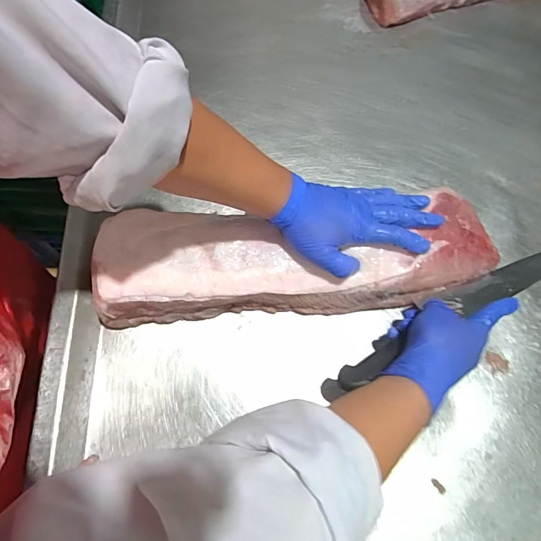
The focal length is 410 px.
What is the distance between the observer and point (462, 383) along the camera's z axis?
17.97 inches

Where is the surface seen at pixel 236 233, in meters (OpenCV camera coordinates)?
(-0.038, -0.041, 0.453)

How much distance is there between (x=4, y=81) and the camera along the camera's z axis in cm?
22.1

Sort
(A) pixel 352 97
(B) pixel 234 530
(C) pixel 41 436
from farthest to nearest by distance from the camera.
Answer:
(A) pixel 352 97
(C) pixel 41 436
(B) pixel 234 530

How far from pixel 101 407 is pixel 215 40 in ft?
1.813

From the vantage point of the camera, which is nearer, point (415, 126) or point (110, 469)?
point (110, 469)

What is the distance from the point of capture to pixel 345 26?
0.670 meters

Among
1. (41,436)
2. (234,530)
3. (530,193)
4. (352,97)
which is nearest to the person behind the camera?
(234,530)

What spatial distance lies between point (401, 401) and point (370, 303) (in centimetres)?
16.0

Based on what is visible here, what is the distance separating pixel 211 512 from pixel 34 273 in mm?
371

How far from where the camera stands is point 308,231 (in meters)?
0.410

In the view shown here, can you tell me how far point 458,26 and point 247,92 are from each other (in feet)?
1.206

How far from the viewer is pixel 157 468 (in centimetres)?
26.3

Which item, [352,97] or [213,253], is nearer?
[213,253]

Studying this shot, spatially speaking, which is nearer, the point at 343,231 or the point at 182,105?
the point at 182,105

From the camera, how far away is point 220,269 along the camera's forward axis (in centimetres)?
43.6

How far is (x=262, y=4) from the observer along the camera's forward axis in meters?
0.677

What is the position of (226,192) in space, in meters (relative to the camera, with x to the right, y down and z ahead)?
(-0.039, -0.069, 0.360)

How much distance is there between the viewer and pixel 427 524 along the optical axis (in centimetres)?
40.6

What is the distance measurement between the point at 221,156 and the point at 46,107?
137 millimetres

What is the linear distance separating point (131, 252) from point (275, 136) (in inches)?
10.73

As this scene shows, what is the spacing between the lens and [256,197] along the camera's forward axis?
0.374 m

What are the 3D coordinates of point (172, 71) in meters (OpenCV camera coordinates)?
(-0.066, -0.134, 0.276)
